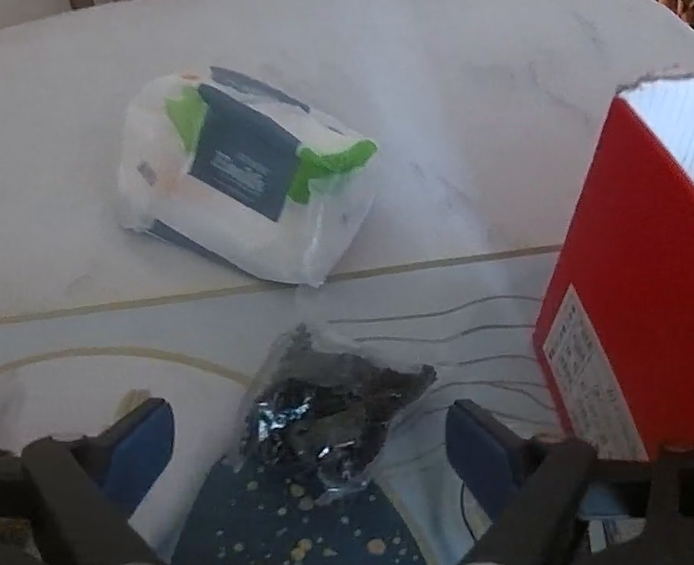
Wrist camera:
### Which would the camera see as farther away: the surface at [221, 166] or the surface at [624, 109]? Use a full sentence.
Of the surface at [221, 166] and the surface at [624, 109], the one sitting further away is the surface at [221, 166].

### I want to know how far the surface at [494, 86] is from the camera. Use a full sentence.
The camera sees the surface at [494, 86] at a depth of 316 mm.

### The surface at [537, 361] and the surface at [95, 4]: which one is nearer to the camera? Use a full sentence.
Checking the surface at [537, 361] against the surface at [95, 4], the one with less depth is the surface at [537, 361].

